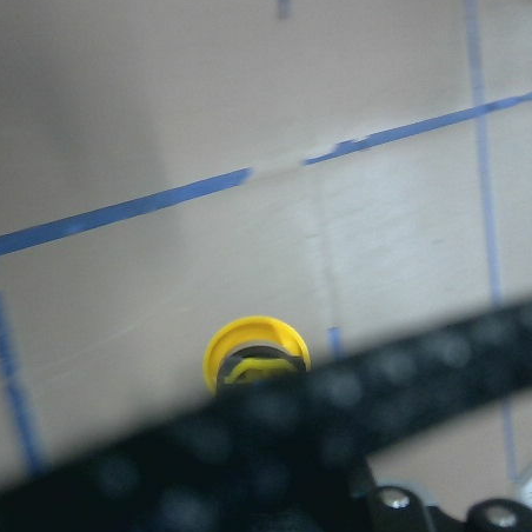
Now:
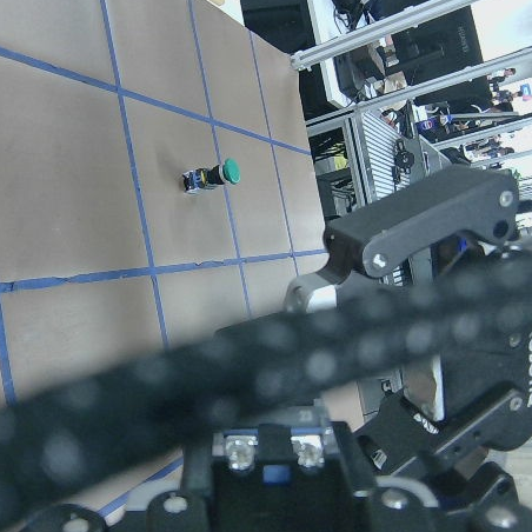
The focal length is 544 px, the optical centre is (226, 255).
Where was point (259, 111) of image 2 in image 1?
out of view
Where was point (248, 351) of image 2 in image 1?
moved
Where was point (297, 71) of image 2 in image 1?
out of view
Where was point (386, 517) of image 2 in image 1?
on the gripper
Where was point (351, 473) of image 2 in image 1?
on the gripper
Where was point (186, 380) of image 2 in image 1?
moved
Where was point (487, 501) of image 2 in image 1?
on the gripper
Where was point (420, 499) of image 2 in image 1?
on the gripper
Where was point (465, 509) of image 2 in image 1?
on the gripper
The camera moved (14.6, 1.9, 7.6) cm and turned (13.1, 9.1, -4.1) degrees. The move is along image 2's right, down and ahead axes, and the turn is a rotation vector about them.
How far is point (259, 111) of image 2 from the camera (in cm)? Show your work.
Match in image 1: out of view, so can't triangulate
Estimated depth ≈ 110.2 cm
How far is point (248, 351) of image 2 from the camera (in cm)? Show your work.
Match in image 1: it moved, so can't triangulate
Estimated depth ≈ 14.9 cm
